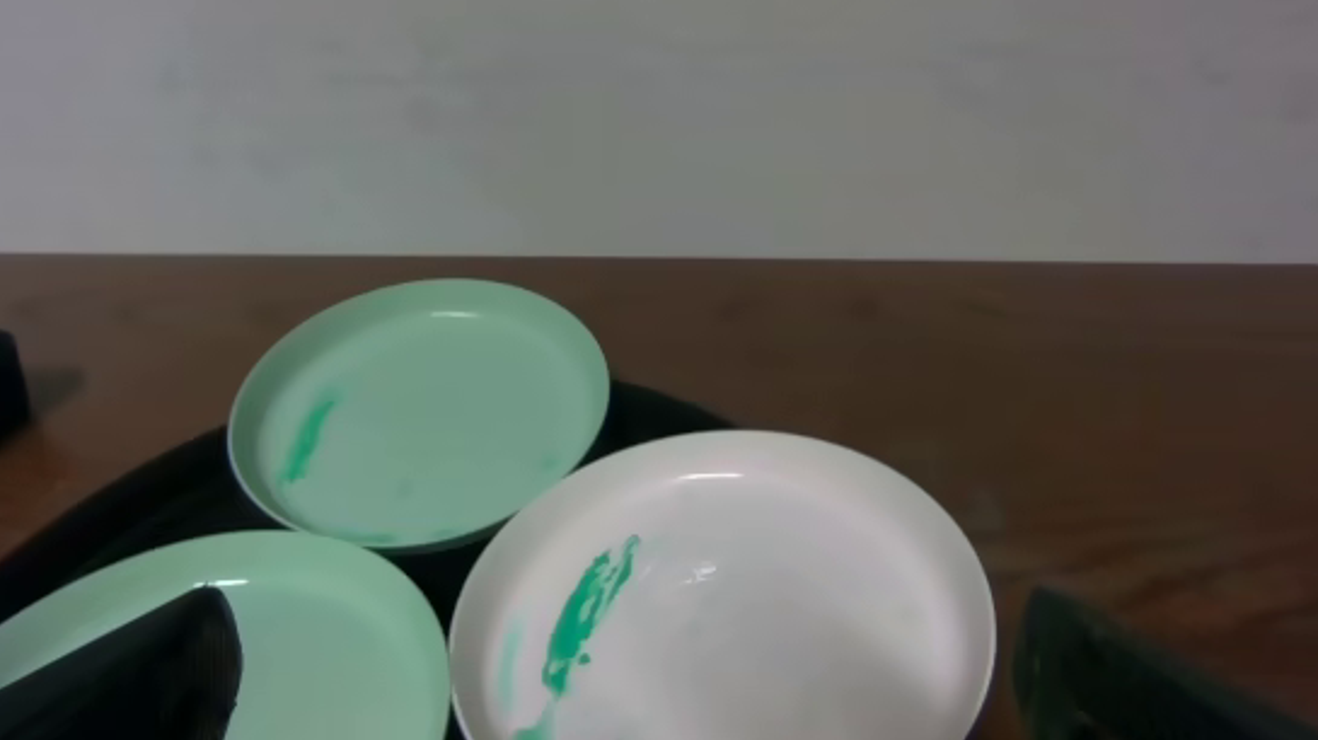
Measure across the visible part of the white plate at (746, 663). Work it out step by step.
Actual size ≈ 18.1 cm
Opposite edges: (455, 619), (992, 619)
Size in pixels = 992 - 455 = 537 px
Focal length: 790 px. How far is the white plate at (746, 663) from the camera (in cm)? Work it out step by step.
Depth = focal length * actual size / size in pixels = 790 * 18.1 / 537 = 26.6 cm
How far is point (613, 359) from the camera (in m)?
0.485
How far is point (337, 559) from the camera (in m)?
0.312
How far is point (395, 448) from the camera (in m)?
0.384
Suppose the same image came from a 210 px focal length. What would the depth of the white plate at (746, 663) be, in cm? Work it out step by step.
Depth = focal length * actual size / size in pixels = 210 * 18.1 / 537 = 7.1 cm
